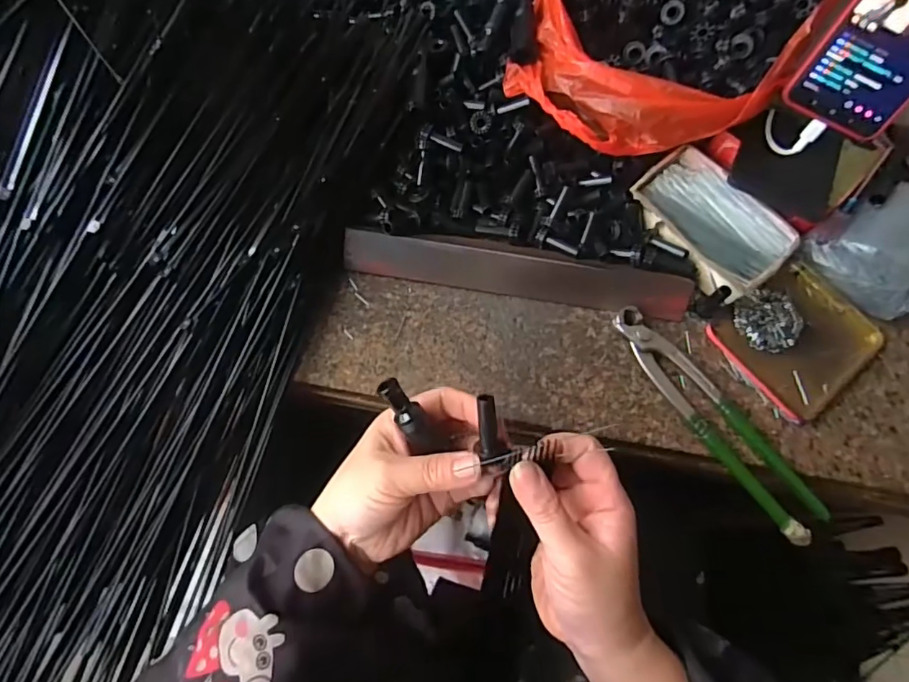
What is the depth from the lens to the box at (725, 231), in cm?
44.8
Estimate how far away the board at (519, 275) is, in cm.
43.2
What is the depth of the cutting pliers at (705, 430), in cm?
40.0
